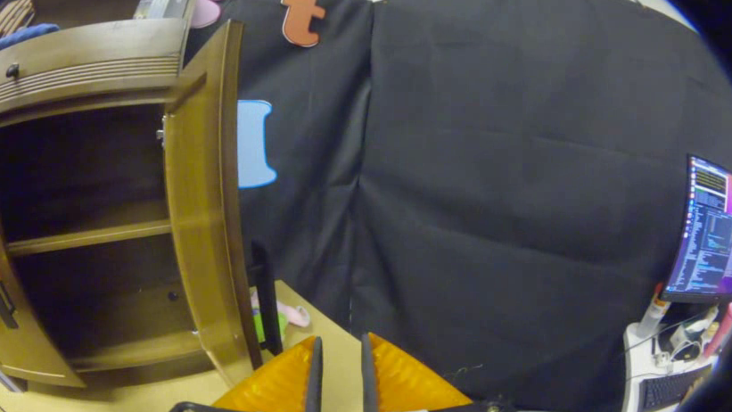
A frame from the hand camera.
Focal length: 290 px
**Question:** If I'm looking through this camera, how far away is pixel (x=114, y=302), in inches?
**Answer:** Approx. 18.4 in

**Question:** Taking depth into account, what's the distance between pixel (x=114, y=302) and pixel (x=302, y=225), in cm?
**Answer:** Approx. 68.6 cm

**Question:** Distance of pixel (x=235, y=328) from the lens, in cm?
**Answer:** Approx. 18.5 cm

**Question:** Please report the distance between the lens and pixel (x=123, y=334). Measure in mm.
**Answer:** Approx. 369 mm

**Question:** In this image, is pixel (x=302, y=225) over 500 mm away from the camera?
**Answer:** Yes

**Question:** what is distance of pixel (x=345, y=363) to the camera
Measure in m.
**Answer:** Approx. 0.504 m

